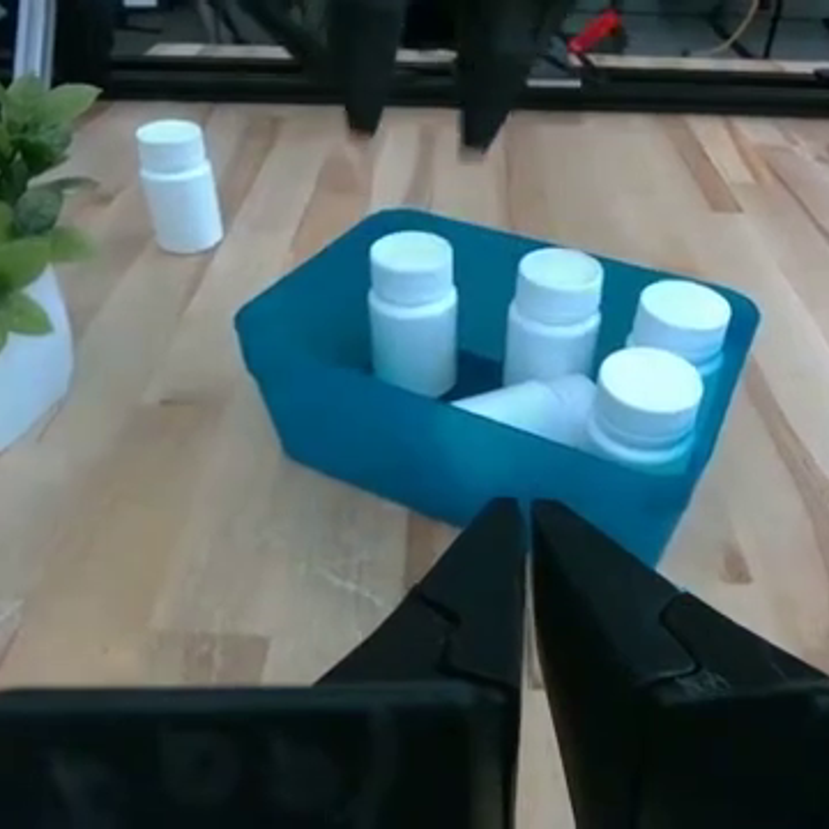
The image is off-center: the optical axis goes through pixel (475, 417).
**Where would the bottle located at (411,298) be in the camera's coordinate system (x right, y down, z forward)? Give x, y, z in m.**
(-0.025, -0.047, 0.319)

